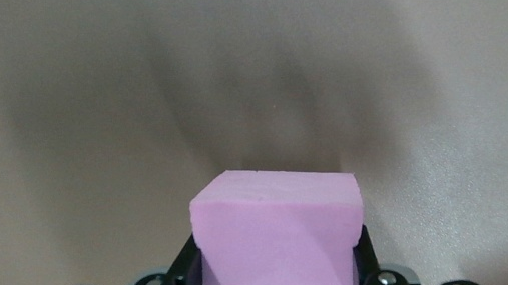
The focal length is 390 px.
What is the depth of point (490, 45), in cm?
21.1
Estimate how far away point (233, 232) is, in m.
0.136
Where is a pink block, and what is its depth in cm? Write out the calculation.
Pixel: (277, 234)
Edge pixels: (203, 255), (352, 255)
Size in pixels = 352 - 203 = 149 px
True size ~ 5.3 cm
Distance = focal length * true size / size in pixels = 390 * 5.3 / 149 = 13.9 cm
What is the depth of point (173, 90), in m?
0.238
